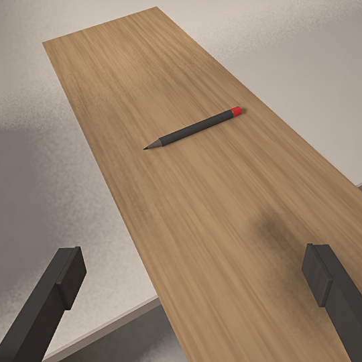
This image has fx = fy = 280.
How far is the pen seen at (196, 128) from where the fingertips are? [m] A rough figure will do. About 0.22 meters
